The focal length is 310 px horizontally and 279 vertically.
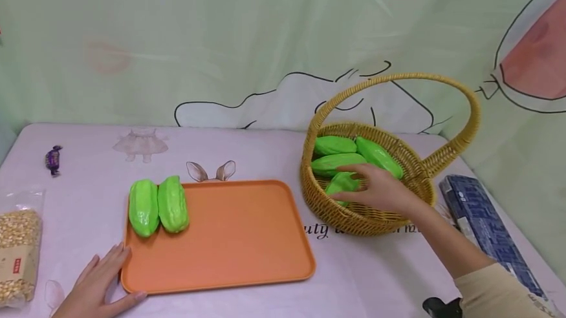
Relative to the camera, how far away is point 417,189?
63.7 centimetres

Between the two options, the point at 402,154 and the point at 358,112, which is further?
the point at 358,112

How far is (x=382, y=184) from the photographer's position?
0.48 meters

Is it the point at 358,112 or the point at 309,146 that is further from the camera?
the point at 358,112

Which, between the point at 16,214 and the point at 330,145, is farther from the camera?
the point at 330,145

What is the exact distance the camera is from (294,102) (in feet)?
2.30

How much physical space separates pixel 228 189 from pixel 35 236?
0.33 meters

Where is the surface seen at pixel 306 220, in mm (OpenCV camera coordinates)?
(42, 124, 579)

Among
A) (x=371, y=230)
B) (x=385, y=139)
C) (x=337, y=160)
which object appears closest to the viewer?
(x=371, y=230)

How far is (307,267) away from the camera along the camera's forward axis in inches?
19.84

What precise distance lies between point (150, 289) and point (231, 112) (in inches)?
16.76

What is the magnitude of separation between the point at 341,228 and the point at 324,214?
0.134 feet

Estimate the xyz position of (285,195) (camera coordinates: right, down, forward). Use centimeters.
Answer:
(0.5, 7.6, 59.8)

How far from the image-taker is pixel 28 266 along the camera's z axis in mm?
373

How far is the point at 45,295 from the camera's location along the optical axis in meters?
0.38

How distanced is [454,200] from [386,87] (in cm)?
29.2

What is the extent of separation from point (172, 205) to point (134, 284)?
0.14 meters

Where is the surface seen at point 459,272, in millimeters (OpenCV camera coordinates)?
(207, 150, 402)

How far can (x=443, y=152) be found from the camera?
603 millimetres

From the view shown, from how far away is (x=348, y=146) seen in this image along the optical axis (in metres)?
0.67

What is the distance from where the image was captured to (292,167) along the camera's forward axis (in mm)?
675

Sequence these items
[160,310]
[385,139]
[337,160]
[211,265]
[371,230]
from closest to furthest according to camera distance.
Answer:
[160,310] → [211,265] → [371,230] → [337,160] → [385,139]

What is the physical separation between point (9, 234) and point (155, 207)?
0.694 feet
